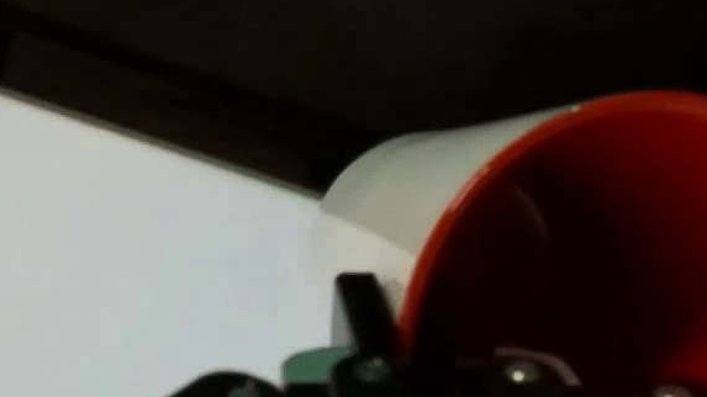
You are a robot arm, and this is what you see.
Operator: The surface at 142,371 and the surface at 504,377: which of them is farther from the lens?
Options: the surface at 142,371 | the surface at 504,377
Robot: the surface at 142,371
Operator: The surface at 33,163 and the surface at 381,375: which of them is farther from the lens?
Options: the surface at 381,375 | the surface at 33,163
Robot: the surface at 33,163
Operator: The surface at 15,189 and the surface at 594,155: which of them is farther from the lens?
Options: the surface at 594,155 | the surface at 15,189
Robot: the surface at 15,189
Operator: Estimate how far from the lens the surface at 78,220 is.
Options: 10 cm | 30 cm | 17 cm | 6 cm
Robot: 30 cm
